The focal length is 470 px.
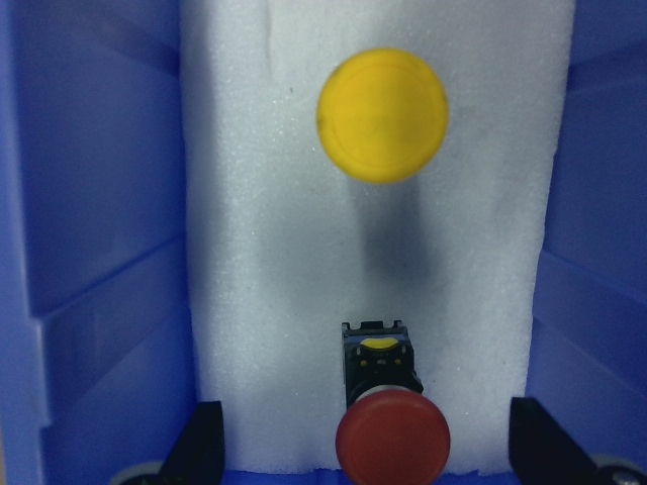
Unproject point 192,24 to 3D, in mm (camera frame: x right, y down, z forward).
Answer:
(-58, -96, 204)

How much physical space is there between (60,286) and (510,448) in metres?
0.142

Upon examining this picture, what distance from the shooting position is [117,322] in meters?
0.161

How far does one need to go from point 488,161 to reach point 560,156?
32mm

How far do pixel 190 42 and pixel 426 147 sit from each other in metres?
0.127

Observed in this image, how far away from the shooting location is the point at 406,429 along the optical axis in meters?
0.152

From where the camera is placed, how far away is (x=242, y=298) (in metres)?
0.223

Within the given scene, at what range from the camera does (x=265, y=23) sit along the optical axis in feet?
0.669

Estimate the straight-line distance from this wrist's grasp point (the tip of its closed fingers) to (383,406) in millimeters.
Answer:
11

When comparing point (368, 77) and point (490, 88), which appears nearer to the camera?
point (368, 77)

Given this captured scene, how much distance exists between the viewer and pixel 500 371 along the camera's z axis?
0.232 meters

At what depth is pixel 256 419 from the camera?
0.235m

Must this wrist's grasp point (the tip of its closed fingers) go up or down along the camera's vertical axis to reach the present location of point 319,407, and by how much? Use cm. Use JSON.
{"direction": "down", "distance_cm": 2.4}

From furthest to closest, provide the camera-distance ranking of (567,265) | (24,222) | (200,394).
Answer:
(200,394) → (567,265) → (24,222)

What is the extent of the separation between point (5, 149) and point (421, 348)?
0.186 meters

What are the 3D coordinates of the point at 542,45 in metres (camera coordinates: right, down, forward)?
(0.095, -0.087, 0.206)

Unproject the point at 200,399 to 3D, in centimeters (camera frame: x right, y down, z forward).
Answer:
(-6.3, 7.7, 23.4)

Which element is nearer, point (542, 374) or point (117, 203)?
point (117, 203)

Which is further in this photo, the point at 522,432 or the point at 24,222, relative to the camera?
the point at 522,432

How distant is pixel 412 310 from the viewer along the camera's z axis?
8.90 inches

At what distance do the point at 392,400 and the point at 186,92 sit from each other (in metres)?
0.155

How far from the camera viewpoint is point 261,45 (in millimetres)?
205

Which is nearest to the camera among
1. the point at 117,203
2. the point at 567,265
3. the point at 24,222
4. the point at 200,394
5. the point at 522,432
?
the point at 24,222

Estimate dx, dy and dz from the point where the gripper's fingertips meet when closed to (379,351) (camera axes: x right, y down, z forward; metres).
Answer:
(0.009, -0.014, 0.030)

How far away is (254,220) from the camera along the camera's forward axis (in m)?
0.217

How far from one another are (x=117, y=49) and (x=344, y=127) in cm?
8.3

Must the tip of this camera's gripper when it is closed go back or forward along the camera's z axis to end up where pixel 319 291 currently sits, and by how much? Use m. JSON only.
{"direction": "forward", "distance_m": 0.063}
